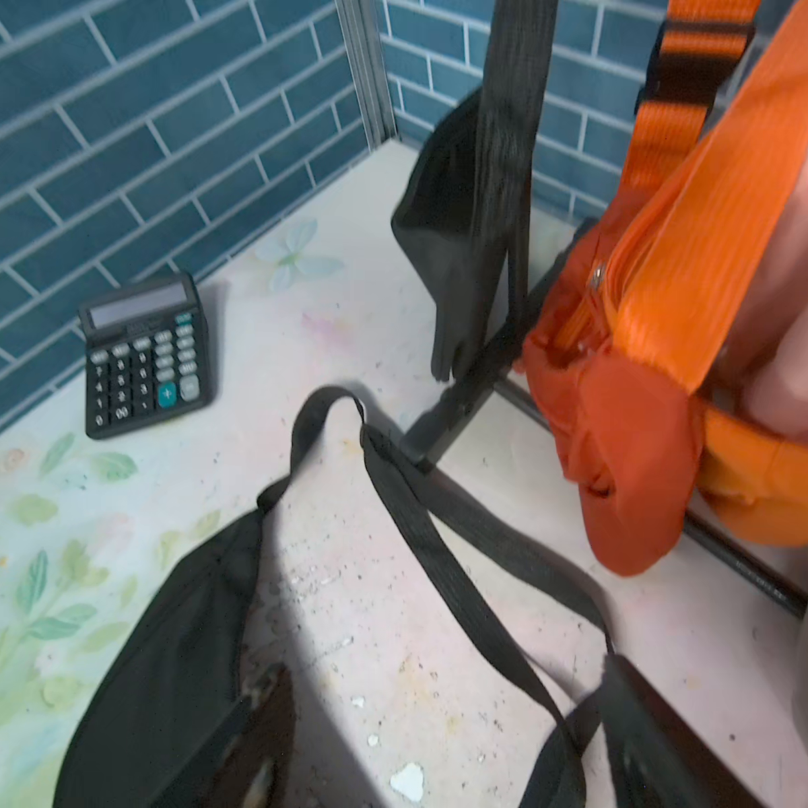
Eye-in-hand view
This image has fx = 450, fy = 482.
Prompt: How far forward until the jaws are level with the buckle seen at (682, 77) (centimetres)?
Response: 25.1 centimetres.

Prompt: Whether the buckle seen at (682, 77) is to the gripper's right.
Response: Yes.

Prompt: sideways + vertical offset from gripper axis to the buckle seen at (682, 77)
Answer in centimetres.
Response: Right: 13.9 centimetres, then up: 13.5 centimetres.

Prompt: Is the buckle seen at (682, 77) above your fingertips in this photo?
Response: Yes.

